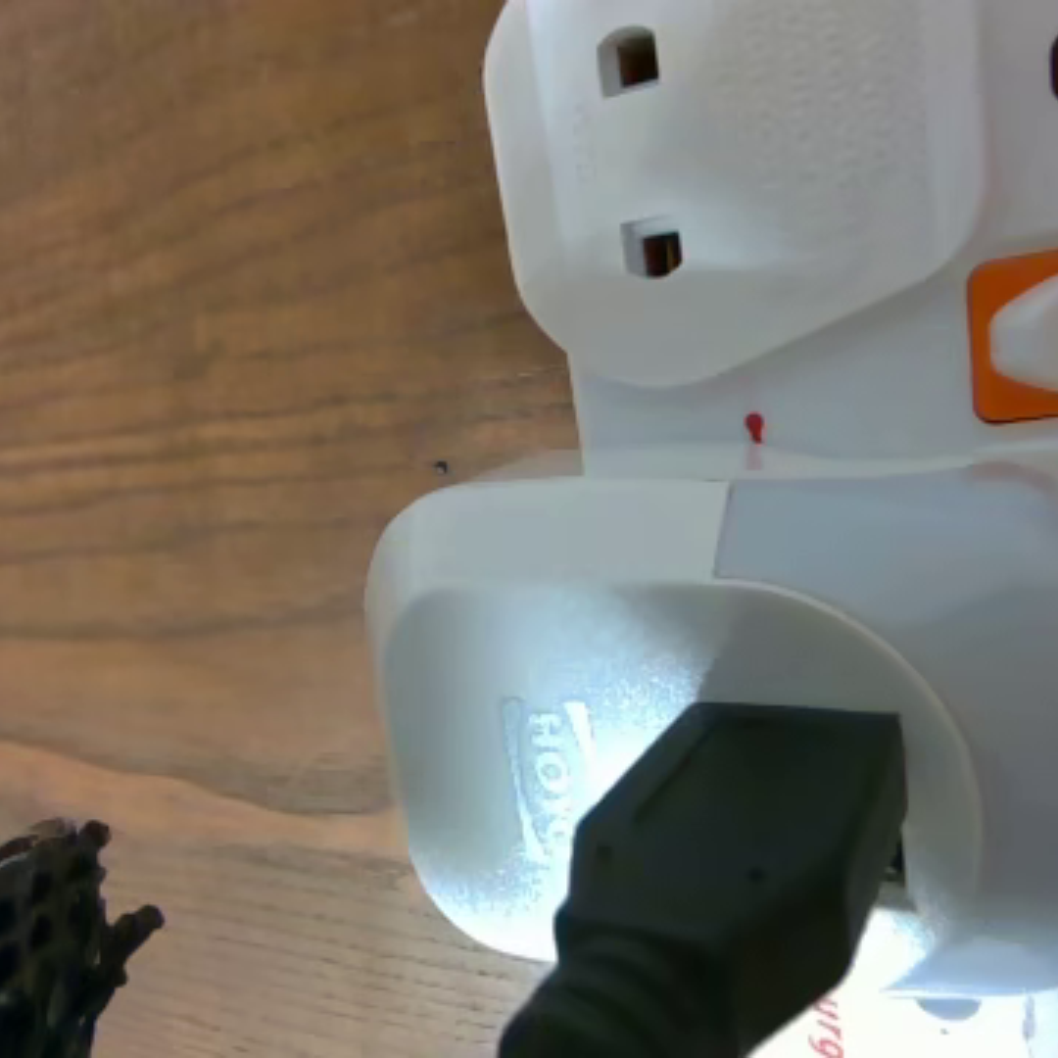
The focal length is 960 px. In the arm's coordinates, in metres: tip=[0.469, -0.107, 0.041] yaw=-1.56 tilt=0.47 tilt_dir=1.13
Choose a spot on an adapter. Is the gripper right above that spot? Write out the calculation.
Adapter: pixel (786, 633)
Where the gripper would land: (538, 875)
Offset right in the image ≈ 0.024 m
Offset up in the image ≈ 0.032 m
Image right, in the arm's axes = (cos(yaw), sin(yaw)) = (cos(-1.56), sin(-1.56)) = (0.011, -1.000)
Image up, in the arm's axes = (-sin(yaw), cos(yaw)) = (1.000, 0.011)
Move = offset right * image right + offset up * image up = 0.024 * (0.011, -1.000) + 0.032 * (1.000, 0.011) = (0.032, -0.024) m
Target = tip + move = (0.469, -0.107) + (0.032, -0.024) = (0.501, -0.131) m
Distance to move = sqrt(0.032^2 + (-0.024)^2) = 0.040 m
Lined up (within 0.02 m)? 0.040 >= 0.02, so no
